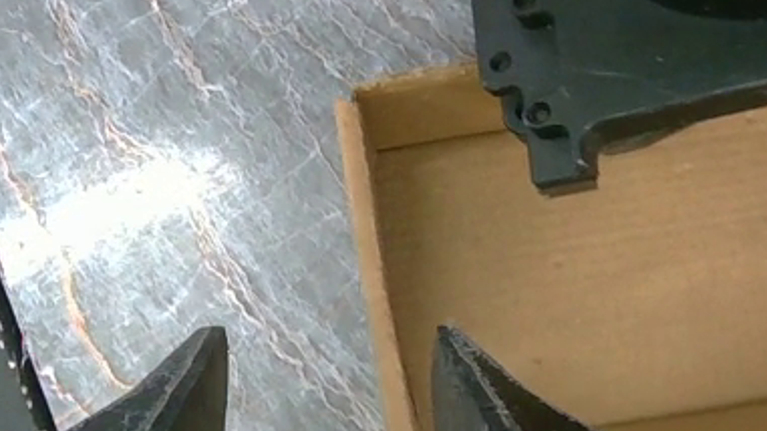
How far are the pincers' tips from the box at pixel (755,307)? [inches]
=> 5.3
